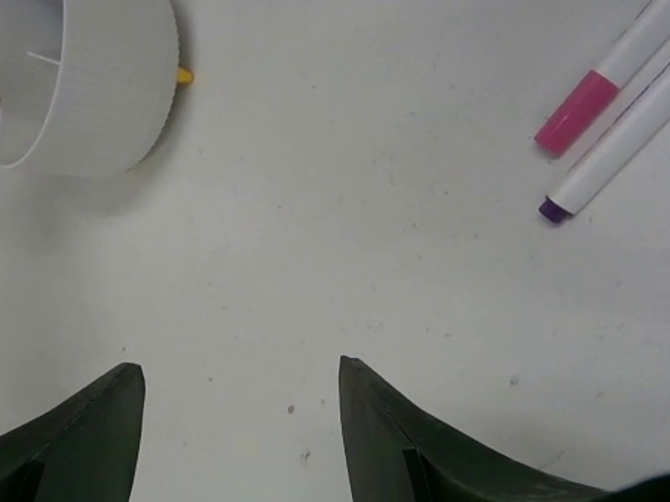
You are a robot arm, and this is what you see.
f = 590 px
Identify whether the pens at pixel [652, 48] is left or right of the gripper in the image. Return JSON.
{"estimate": "right"}
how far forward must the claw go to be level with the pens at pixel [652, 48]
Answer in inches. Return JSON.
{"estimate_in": 4.5}
